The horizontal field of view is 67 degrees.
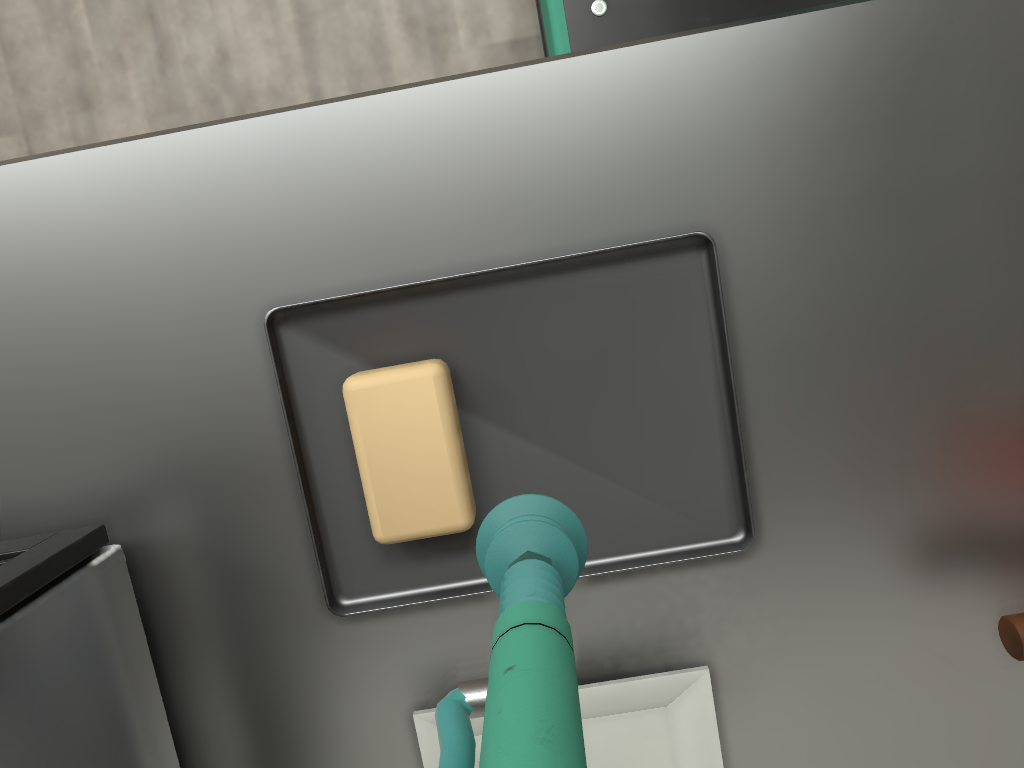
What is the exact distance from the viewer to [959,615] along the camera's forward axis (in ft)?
1.554

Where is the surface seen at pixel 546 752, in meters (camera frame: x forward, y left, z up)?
(0.118, -0.005, -0.057)

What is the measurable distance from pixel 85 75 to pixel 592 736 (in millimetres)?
1347

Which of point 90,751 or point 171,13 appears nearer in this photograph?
point 90,751

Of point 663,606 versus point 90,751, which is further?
point 663,606

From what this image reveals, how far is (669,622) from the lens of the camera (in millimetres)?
477

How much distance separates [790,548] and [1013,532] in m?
0.134

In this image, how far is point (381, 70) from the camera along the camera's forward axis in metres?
1.290

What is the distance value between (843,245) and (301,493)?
1.136ft

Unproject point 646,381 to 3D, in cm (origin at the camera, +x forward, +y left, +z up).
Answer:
(45.3, -7.9, 0.1)

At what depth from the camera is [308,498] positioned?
45.9 cm

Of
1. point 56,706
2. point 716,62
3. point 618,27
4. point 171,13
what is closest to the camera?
point 56,706

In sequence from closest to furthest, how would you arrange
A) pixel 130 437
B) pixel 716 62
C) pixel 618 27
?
pixel 716 62
pixel 130 437
pixel 618 27

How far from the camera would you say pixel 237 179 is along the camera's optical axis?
441mm

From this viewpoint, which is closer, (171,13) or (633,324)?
(633,324)

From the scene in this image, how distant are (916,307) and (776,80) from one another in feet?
0.503

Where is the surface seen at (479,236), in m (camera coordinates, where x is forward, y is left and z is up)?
(0.444, 0.019, 0.085)

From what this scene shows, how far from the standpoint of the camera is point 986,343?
1.472 feet

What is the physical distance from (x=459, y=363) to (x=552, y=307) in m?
0.064

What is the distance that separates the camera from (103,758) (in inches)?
15.96

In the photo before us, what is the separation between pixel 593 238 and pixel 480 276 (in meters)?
0.069

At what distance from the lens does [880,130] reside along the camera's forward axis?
0.432 m

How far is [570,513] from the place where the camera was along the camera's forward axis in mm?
223
